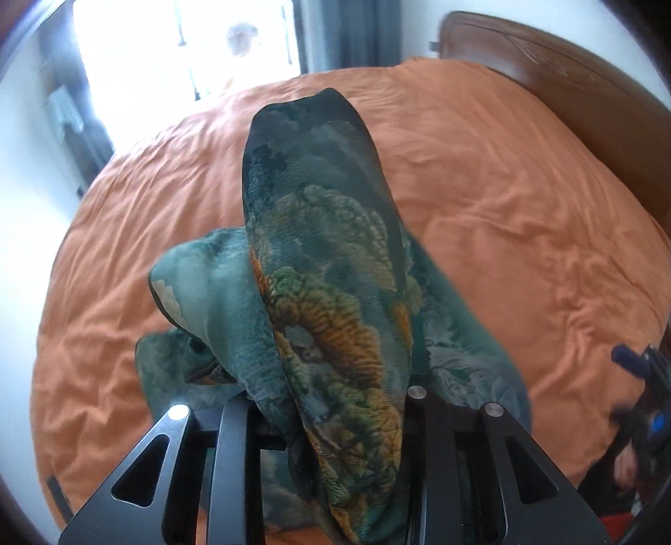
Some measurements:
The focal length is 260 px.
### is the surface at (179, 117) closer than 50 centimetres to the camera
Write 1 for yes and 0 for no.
0

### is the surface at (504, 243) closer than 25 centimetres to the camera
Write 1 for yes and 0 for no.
0

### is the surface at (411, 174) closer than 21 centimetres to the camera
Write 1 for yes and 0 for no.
0

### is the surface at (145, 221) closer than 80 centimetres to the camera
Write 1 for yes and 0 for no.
1

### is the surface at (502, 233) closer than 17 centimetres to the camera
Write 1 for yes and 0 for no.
0

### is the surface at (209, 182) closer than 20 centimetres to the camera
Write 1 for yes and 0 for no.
0

